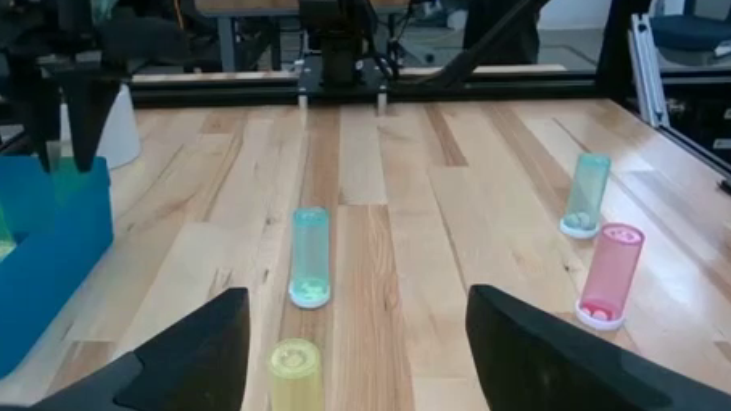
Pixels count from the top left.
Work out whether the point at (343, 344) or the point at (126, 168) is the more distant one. The point at (126, 168) lies farther out.
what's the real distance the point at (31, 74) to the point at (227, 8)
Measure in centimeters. They're about 178.8 cm apart.
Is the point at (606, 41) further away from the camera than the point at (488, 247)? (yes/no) Yes
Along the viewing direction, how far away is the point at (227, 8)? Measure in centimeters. Looks like 197.5 cm.
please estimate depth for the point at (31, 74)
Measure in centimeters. Around 34.1 cm.
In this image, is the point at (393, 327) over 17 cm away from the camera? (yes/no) Yes
